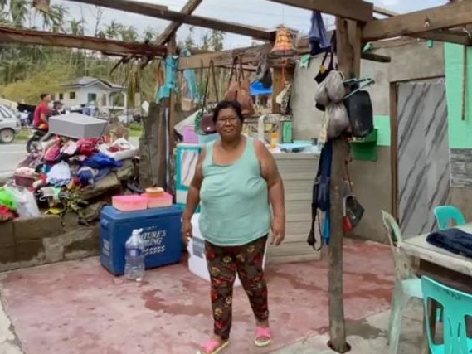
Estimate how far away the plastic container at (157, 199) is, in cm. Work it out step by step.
Endpoints: (146, 201), (172, 198)
True size ≈ 28.3 cm
Apparent size = √((172 − 146)² + (201 − 198)²) = 26 px
Focal length ≈ 450 px
Distance from the camera = focal length × true size / apparent size = 450 × 28.3 / 26 = 489.8 cm
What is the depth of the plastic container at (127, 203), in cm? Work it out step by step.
Endpoints: (111, 203), (147, 201)
True size ≈ 37.3 cm
Apparent size = √((147 − 111)² + (203 − 201)²) = 36 px
Distance from the camera = focal length × true size / apparent size = 450 × 37.3 / 36 = 466.2 cm
